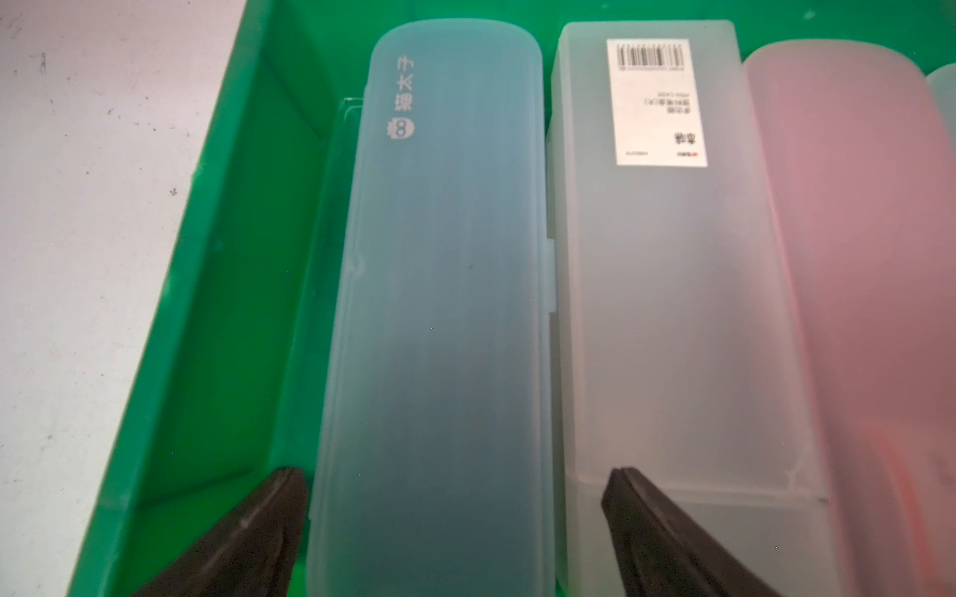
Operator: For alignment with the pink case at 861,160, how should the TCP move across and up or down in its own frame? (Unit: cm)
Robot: right by 15.6 cm / up by 7.4 cm
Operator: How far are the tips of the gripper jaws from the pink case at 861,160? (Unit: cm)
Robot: around 19.1 cm
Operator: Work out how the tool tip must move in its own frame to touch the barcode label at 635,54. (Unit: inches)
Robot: right by 2.6 in / up by 4.3 in / forward by 4.0 in
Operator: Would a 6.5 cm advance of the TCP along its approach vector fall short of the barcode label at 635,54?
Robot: yes
